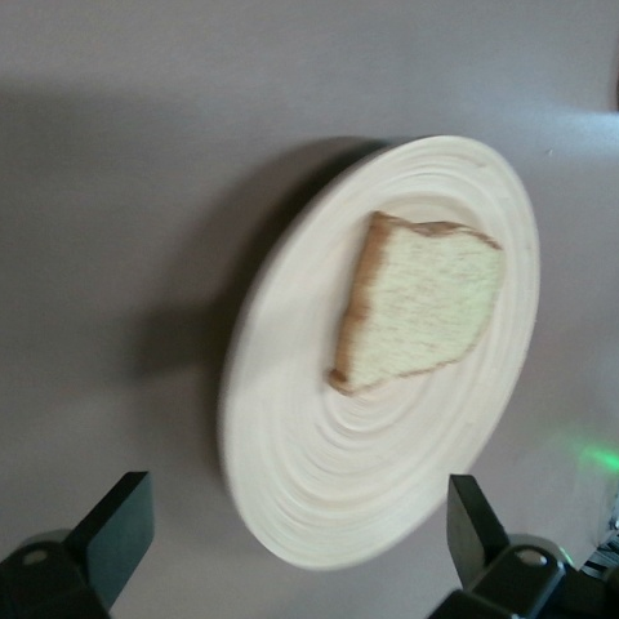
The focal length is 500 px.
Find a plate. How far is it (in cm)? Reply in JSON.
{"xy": [334, 476], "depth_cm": 34.8}
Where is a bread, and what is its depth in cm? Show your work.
Position in the image: (428, 277)
Edges: (401, 375), (444, 221)
Apparent size = sqrt((444 - 401)^2 + (375 - 221)^2) = 160 px
Real size ≈ 10.9 cm
Distance from the camera = focal length * real size / apparent size = 500 * 10.9 / 160 = 34.1 cm
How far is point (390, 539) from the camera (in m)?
0.40
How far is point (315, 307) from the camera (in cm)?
28.9
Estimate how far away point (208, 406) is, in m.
0.29
